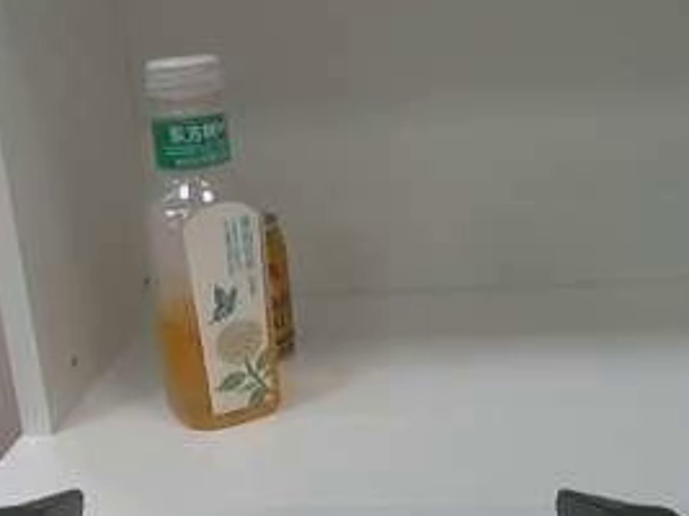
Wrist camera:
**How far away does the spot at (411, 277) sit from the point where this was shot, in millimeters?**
776 millimeters.

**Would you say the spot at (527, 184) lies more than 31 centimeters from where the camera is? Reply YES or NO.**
YES.

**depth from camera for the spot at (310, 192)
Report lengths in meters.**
0.765 meters.

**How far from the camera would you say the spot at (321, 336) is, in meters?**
0.701 meters.

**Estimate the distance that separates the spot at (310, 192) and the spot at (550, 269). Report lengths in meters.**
0.187 meters.

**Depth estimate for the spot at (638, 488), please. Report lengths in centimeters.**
48.4 centimeters.

